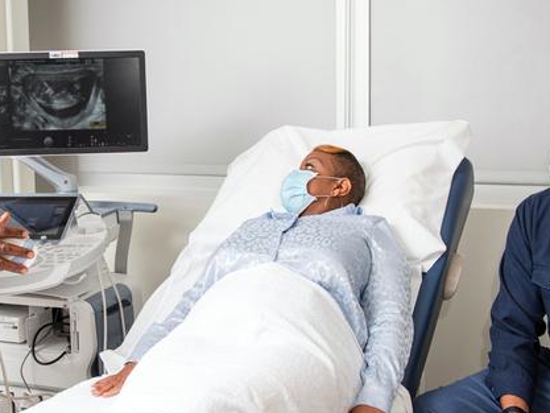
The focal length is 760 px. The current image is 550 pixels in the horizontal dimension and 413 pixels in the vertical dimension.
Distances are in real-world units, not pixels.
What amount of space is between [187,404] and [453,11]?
5.67 ft

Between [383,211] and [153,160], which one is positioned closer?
[383,211]

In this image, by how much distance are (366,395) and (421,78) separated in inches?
53.0

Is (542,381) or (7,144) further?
(7,144)

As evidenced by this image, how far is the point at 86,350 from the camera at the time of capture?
1964 millimetres

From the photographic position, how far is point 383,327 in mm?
1580

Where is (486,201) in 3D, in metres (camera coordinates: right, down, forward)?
(0.66, -0.01, 2.44)

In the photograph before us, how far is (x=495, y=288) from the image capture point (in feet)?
6.93

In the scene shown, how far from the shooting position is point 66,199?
1962 mm

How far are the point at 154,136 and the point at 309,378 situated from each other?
1790mm

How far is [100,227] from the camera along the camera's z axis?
207cm

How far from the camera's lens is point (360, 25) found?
253 centimetres

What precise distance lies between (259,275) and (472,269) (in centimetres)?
103

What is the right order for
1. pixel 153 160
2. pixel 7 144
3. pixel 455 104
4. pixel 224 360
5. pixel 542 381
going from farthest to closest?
pixel 153 160 → pixel 455 104 → pixel 7 144 → pixel 542 381 → pixel 224 360

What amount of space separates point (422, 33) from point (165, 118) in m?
0.99

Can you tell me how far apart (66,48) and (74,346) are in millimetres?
1485

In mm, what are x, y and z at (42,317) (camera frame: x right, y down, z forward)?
(-651, 311, 2075)

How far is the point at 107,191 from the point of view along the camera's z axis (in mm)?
2876

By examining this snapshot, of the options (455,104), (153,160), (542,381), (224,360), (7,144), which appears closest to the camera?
(224,360)

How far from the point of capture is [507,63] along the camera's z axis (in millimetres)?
2384

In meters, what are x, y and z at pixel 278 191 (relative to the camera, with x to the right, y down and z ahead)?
(0.01, -0.04, 2.06)

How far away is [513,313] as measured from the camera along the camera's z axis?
5.64 ft

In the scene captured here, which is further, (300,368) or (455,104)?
(455,104)
